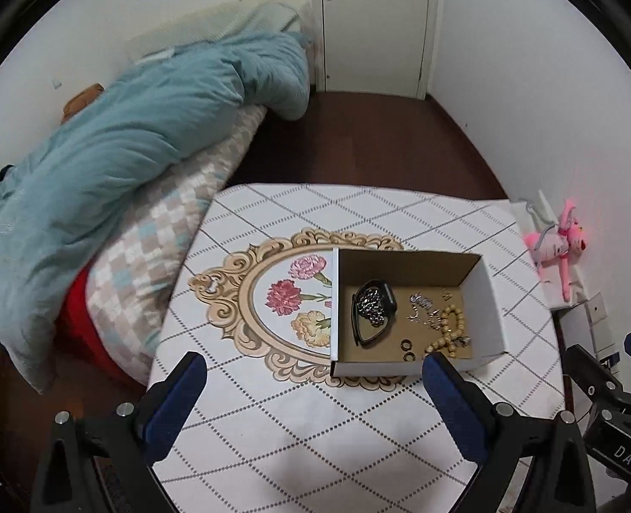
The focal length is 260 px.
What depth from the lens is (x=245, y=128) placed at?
0.634m

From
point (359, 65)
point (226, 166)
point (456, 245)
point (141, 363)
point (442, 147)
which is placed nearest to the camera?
point (141, 363)

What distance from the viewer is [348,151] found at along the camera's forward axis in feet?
4.276

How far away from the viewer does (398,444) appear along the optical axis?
0.687 ft

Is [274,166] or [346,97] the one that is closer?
[274,166]

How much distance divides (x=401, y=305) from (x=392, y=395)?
0.358 ft

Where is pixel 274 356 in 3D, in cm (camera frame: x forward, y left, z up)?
(27.3, 4.6, -11.0)

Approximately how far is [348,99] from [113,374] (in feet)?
7.033

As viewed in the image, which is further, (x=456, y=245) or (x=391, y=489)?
(x=456, y=245)

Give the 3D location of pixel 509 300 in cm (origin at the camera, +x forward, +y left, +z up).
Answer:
(30.0, -28.1, -5.7)

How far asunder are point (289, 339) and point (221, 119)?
46.1 centimetres

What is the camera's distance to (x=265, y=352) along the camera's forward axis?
0.276 metres

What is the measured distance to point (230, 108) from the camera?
48.1 cm

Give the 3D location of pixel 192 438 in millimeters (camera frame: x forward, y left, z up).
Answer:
(212, 136, -197)

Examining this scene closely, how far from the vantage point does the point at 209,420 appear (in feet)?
0.745

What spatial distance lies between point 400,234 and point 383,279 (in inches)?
3.89

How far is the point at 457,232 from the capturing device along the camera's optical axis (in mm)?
374

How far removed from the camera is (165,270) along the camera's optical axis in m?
0.354

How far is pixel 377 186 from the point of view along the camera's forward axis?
1.136 m

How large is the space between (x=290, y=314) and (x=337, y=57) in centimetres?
214.4

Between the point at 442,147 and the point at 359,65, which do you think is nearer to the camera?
the point at 442,147

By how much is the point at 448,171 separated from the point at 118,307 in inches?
57.40

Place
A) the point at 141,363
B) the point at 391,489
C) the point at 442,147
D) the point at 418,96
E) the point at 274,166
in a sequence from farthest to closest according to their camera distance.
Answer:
the point at 418,96, the point at 442,147, the point at 274,166, the point at 141,363, the point at 391,489
